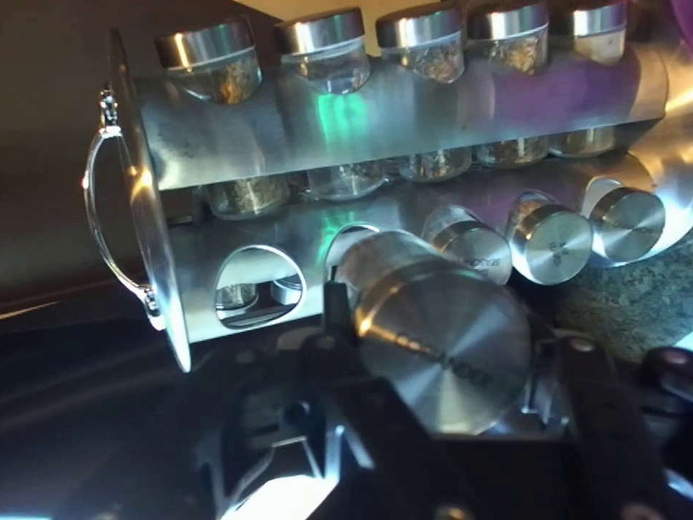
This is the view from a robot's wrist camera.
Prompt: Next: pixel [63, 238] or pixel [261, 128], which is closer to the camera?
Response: pixel [261, 128]

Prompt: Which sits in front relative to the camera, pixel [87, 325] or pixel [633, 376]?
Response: pixel [633, 376]

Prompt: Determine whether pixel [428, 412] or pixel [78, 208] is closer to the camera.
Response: pixel [428, 412]

